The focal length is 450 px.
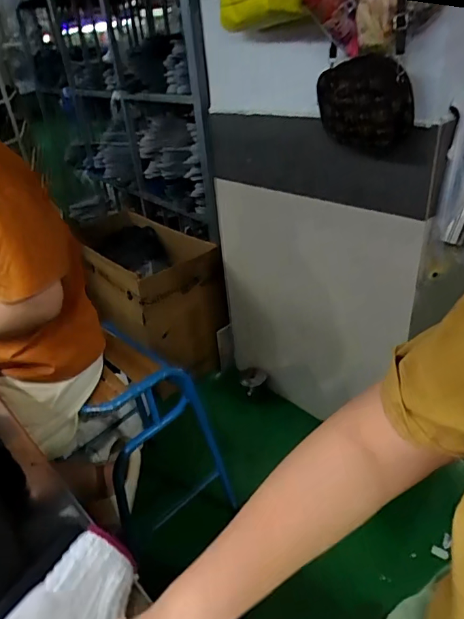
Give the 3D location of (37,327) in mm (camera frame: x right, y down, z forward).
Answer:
(-339, 31, 774)

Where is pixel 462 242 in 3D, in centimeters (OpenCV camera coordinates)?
(48.9, -14.2, 94.3)

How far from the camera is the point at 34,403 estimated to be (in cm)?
82.3

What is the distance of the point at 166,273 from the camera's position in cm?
148.2

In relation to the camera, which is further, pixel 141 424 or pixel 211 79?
pixel 141 424

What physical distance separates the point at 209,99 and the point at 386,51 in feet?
1.665

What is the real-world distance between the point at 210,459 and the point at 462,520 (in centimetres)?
122.4

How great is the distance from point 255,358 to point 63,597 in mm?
1299

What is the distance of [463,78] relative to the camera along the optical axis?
791 mm

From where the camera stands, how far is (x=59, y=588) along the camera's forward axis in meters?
0.359

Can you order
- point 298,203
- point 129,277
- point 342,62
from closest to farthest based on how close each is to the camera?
point 342,62 < point 298,203 < point 129,277

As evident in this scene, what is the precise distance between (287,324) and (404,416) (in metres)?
1.243

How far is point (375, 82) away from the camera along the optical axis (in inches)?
30.54

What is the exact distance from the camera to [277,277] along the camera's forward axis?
1500 mm

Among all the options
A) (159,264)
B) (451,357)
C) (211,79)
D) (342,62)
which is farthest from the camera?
(159,264)

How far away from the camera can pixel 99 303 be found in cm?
196.9

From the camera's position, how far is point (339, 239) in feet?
4.744

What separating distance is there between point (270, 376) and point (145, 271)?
747mm

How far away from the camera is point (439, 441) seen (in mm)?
309

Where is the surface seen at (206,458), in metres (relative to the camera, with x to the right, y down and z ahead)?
(-0.083, 0.481, 1.443)

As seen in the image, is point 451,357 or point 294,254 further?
point 294,254

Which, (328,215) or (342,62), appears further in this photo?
(328,215)

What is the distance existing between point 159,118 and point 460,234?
5.291 ft
